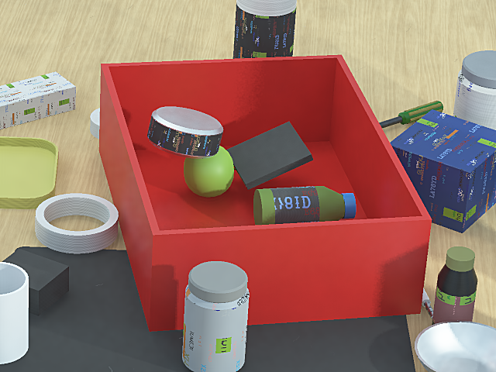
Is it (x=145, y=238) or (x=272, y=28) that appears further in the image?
(x=272, y=28)

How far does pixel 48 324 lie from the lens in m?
2.055

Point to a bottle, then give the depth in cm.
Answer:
(301,205), 221.7 cm

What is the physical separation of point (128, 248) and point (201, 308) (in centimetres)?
25.8

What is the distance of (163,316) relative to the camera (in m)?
2.048

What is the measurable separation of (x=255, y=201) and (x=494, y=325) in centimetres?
32.3

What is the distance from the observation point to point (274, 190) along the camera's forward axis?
2226 millimetres

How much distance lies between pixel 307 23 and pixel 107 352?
87.4 centimetres

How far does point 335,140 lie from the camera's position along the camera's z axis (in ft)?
7.906

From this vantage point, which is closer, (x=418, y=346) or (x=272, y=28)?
(x=418, y=346)

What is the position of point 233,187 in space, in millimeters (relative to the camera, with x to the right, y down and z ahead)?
(-17, 1, 2327)

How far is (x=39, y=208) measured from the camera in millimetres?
2215

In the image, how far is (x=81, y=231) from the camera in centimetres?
217.8

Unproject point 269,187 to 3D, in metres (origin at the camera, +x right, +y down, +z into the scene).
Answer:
(0.026, 0.001, 2.332)

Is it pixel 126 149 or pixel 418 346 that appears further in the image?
pixel 126 149

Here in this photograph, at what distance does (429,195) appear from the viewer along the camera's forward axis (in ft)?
7.464

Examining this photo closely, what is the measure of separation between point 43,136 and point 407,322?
57.6 centimetres

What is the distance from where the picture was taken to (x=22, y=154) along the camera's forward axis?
2.370m
